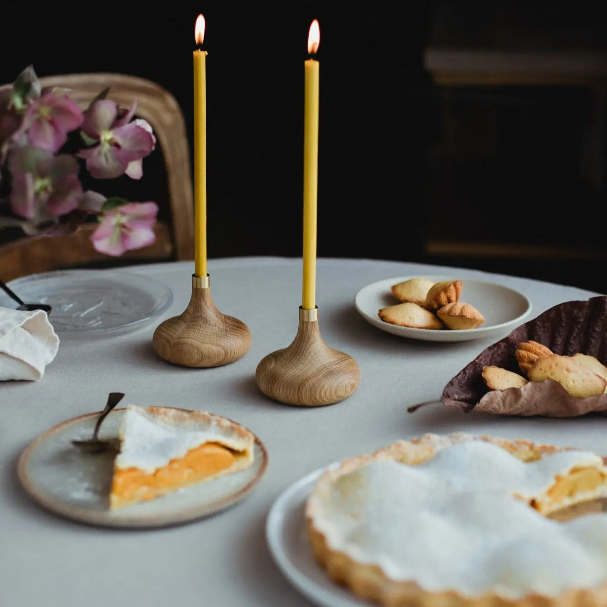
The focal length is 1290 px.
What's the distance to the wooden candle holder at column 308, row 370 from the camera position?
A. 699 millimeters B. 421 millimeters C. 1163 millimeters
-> C. 1163 millimeters
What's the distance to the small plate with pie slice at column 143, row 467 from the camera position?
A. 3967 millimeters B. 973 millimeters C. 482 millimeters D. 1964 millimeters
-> B. 973 millimeters
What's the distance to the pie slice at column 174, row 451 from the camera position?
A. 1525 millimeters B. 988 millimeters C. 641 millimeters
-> B. 988 millimeters
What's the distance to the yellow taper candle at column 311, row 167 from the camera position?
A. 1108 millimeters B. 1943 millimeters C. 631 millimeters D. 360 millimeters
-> A. 1108 millimeters
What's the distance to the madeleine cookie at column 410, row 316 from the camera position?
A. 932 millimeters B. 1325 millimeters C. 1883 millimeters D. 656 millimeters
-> B. 1325 millimeters
